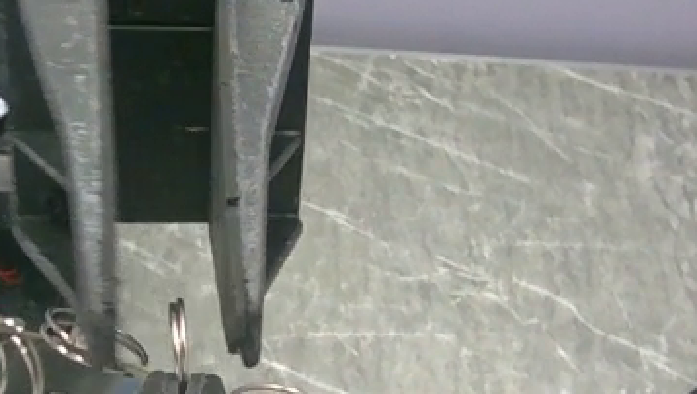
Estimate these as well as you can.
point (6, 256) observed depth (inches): 23.0
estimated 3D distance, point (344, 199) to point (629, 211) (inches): 8.2
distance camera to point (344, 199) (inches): 26.2
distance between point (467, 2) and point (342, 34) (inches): 4.6
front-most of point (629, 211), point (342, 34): point (629, 211)
